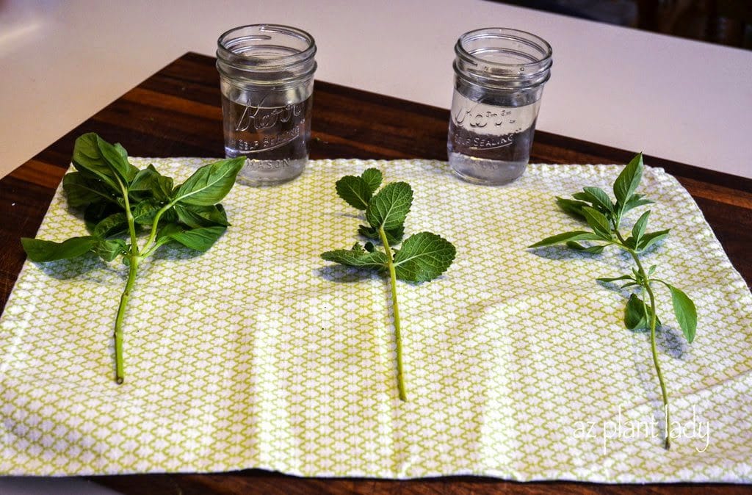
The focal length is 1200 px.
Q: Work out how far the glass mason jar located at column 266, row 99 is from the camera's viewpoint. Use metres. Return JSON.
A: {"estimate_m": 0.868}
Q: From this vantage point, how far off is the green stem located at column 652, row 337 (metres)? Return JSON.
A: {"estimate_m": 0.745}
Q: how far away is the jar rim located at column 262, row 35 from the glass mason jar located at column 266, row 99
Use metres. Return JSON.
A: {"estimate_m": 0.066}
Q: Report the depth value at the jar rim located at column 262, row 35. Use metres. Return JSON.
A: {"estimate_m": 0.906}
Q: how far away is the basil cutting located at column 634, row 248 from the green stem located at column 652, row 337
Use metres. Return JSON.
A: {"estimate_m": 0.087}
